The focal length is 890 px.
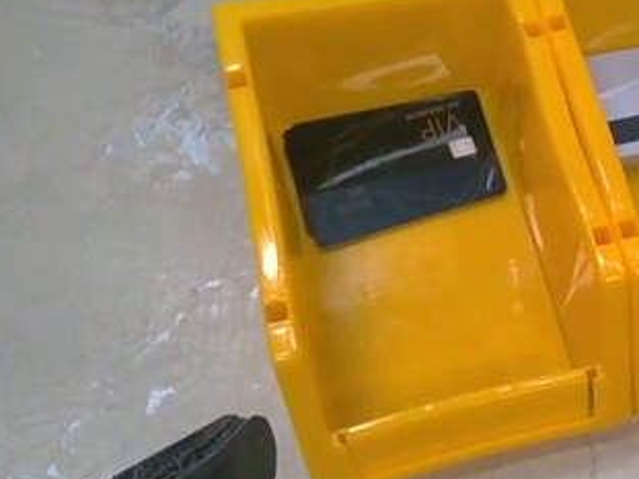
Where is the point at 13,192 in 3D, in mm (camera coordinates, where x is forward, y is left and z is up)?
(414, 124, 19)

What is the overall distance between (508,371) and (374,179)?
102 mm

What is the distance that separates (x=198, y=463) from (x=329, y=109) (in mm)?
294

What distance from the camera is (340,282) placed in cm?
37.8

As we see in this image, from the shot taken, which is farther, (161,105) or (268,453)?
(161,105)

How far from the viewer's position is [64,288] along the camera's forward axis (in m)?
0.393

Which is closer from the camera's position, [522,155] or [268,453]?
[268,453]

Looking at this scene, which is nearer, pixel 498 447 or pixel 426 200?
pixel 498 447

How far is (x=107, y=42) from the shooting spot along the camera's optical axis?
0.441 metres

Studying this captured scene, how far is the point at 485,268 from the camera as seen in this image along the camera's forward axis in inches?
14.68

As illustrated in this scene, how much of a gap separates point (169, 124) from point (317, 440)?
177 mm

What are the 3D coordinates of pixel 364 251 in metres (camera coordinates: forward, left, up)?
(0.382, -0.021, -0.005)

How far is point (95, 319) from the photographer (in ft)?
1.265

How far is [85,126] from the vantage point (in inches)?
16.66

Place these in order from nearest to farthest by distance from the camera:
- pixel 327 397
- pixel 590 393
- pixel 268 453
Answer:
pixel 268 453
pixel 590 393
pixel 327 397

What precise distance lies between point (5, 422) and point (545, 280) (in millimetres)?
219

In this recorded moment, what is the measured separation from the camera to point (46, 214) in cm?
40.7

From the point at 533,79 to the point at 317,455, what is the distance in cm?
15.6

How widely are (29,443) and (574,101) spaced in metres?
0.243

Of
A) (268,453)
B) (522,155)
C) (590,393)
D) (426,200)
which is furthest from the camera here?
(426,200)

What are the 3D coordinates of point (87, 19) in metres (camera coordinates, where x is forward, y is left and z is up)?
(0.447, 0.101, 0.100)

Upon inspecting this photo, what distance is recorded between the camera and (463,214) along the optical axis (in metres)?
0.384

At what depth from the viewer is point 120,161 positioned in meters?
0.414
